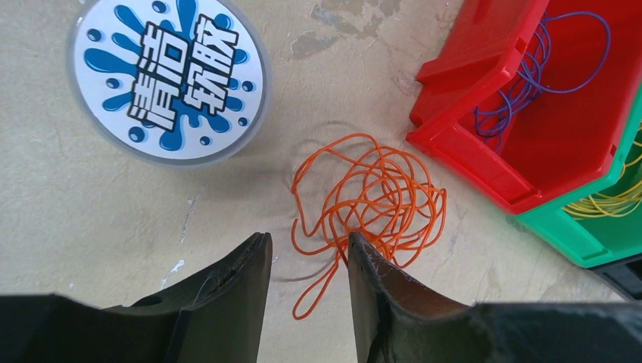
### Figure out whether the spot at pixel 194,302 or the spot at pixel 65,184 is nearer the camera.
spot at pixel 194,302

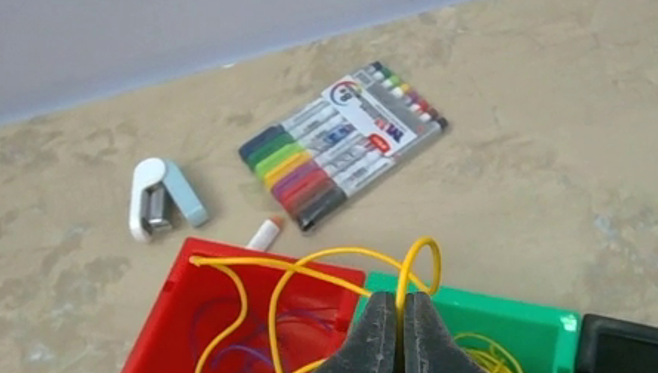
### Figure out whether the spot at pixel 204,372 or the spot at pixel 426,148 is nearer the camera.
spot at pixel 204,372

